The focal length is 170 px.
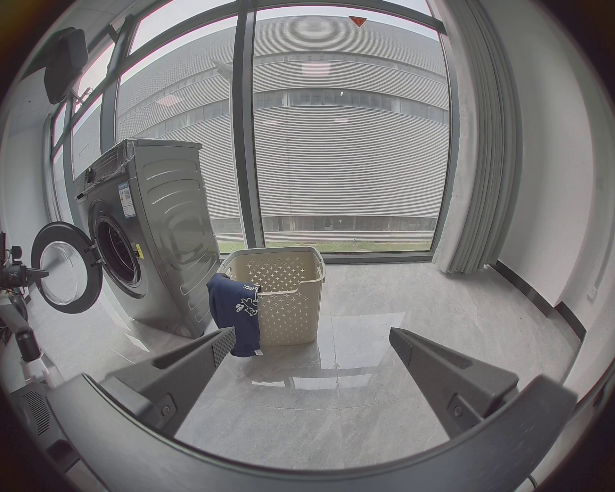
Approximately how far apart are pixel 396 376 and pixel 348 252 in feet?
3.039

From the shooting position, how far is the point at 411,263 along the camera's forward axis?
47.53 inches

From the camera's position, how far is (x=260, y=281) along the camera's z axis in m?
0.758

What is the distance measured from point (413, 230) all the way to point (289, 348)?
4.048 ft

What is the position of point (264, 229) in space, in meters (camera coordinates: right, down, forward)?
(-0.326, -0.117, 1.215)

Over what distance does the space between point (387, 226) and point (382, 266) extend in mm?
306

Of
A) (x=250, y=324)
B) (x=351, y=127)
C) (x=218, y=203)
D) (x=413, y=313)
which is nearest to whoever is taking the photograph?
(x=250, y=324)

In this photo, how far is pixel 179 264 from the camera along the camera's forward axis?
54.3 centimetres

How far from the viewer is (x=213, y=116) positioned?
2.770 ft

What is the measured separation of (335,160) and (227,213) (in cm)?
84.8

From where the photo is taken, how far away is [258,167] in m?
1.024

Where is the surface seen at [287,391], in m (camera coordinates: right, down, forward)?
(-0.072, 0.512, 0.462)

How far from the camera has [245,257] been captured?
2.290 ft

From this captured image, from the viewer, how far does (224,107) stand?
0.820 meters

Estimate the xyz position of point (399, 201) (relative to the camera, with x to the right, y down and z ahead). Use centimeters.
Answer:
(67.8, -32.2, 111.4)

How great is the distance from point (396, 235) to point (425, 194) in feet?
1.304

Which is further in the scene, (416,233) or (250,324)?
(416,233)

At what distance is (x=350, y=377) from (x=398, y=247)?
1083 millimetres

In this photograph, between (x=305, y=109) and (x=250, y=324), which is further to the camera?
(x=305, y=109)

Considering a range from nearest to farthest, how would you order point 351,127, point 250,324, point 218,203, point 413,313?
point 250,324
point 413,313
point 351,127
point 218,203

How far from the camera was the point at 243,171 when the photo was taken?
2.934 feet

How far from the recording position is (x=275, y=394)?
1.473 feet

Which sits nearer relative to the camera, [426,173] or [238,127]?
[238,127]
